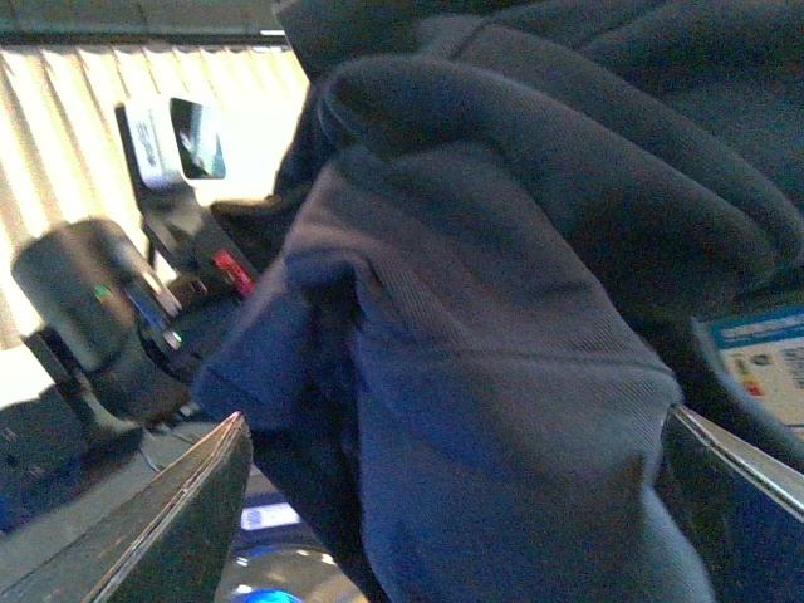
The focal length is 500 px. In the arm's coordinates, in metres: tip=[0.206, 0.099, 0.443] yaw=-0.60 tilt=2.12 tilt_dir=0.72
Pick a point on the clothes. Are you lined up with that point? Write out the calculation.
Clothes: at (503, 376)
Spot straight below the gripper: (457, 459)
Offset right in the image ≈ 0.014 m
Offset up in the image ≈ -0.001 m
Image right, in the arm's axes = (cos(yaw), sin(yaw)) = (cos(-0.60), sin(-0.60)) = (0.825, -0.565)
Image up, in the arm's axes = (-sin(yaw), cos(yaw)) = (0.565, 0.825)
Move = offset right × image right + offset up × image up = 0.014 × (0.825, -0.565) + (-0.001) × (0.565, 0.825) = (0.011, -0.009) m
Target = tip + move = (0.206, 0.099) + (0.011, -0.009) = (0.217, 0.090) m
Distance to move = √(0.011² + (-0.009)²) = 0.014 m
Lined up (within 0.02 m)? 0.014 < 0.02, so yes
